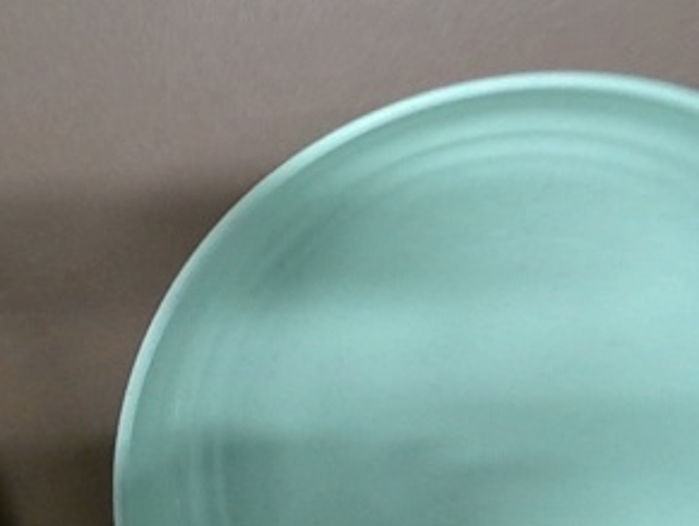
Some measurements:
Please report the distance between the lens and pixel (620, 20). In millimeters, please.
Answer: That's 219 millimeters.
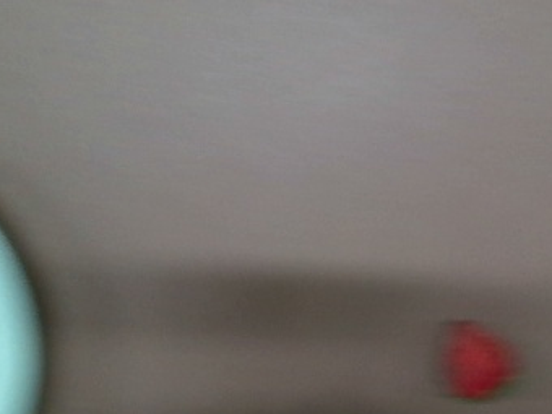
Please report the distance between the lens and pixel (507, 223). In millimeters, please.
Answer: That's 284 millimeters.
